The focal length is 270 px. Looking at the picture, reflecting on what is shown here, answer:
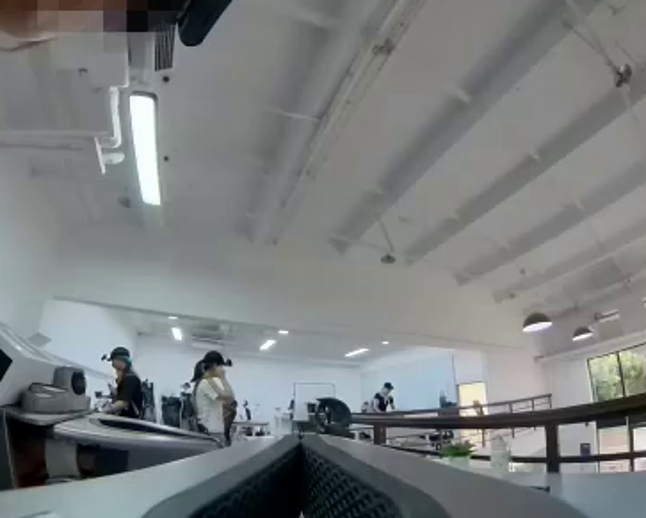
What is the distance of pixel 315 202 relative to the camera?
3636mm

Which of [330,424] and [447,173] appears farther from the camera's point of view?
[447,173]

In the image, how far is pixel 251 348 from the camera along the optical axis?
5.014m

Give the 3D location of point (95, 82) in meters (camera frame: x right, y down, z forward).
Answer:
(-1.399, -1.189, 1.245)

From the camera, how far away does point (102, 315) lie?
376.4 cm

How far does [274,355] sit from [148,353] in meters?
2.583

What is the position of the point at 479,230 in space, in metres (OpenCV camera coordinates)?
(2.652, -0.536, 4.289)

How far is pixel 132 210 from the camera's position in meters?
3.039

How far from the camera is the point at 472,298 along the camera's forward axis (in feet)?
18.062

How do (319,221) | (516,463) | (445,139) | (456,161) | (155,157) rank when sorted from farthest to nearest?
(319,221) > (456,161) > (445,139) > (155,157) > (516,463)

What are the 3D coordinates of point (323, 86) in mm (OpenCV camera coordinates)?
(17, -1460, 2118)

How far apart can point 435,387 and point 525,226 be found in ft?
11.949

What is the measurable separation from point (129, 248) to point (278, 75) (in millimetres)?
2791

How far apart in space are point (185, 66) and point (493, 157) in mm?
3533

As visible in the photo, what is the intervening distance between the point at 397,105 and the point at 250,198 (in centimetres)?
202.2

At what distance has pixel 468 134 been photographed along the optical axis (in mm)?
2710

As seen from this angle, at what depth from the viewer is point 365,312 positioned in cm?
425.2

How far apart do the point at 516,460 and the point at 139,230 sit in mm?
4456

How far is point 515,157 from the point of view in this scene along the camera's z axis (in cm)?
311.7

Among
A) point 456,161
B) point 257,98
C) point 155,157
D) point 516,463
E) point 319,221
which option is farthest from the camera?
point 319,221

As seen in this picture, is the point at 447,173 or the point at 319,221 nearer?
the point at 447,173

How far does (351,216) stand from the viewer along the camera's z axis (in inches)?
157.33

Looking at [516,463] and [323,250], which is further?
[323,250]
